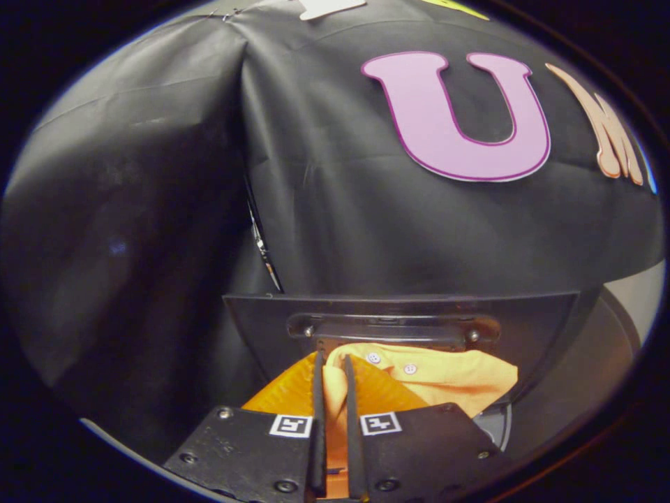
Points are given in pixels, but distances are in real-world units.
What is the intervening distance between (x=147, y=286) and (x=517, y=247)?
58.3 cm

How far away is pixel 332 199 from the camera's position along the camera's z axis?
39.8cm

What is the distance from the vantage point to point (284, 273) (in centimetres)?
43.0

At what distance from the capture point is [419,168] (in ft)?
1.115

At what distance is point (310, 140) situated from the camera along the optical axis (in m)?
0.353

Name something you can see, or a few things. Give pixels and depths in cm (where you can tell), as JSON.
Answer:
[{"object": "orange-yellow buttoned cloth garment", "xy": [444, 377]}, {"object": "recessed slot handle", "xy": [395, 327], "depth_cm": 16.3}]

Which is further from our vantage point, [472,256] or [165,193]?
[472,256]

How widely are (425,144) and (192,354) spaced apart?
1.794 feet

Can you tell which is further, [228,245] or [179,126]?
[228,245]

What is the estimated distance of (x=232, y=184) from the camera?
33.9 centimetres

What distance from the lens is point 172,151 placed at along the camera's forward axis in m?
0.222

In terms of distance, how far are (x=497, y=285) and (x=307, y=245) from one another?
1.203 feet

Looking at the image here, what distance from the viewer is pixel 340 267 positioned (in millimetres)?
432

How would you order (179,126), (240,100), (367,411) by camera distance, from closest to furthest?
(367,411)
(179,126)
(240,100)

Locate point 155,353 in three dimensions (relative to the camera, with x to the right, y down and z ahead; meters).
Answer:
(-0.268, 0.168, 0.227)

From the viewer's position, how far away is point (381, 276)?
1.377ft

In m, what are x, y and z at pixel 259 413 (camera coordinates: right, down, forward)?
(-0.029, 0.070, 0.061)

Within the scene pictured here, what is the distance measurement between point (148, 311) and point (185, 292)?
0.071 metres
